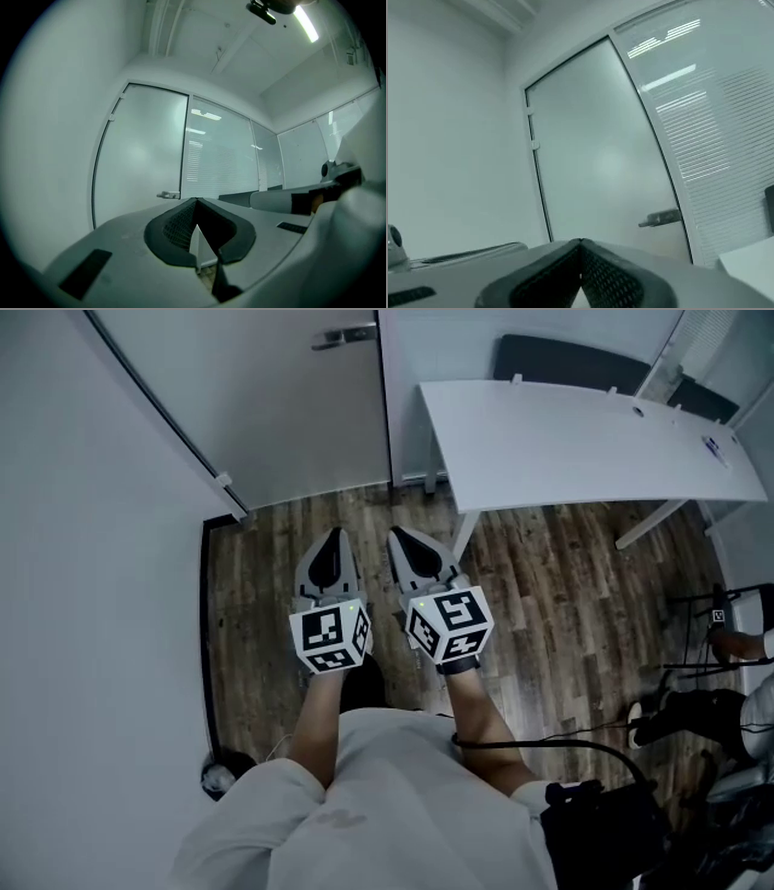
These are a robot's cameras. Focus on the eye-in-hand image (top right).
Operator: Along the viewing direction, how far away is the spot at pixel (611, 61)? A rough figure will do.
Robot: The camera is 112cm from the spot at pixel (611, 61).
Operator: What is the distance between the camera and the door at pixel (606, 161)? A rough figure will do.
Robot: The door at pixel (606, 161) sits about 105cm away.
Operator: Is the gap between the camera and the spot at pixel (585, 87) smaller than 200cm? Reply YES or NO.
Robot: YES
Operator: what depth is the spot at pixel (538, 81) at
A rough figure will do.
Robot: 148cm or so.
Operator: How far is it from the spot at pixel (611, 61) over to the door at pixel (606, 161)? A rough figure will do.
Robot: It's about 74cm.
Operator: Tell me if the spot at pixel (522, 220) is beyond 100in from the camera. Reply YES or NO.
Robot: NO
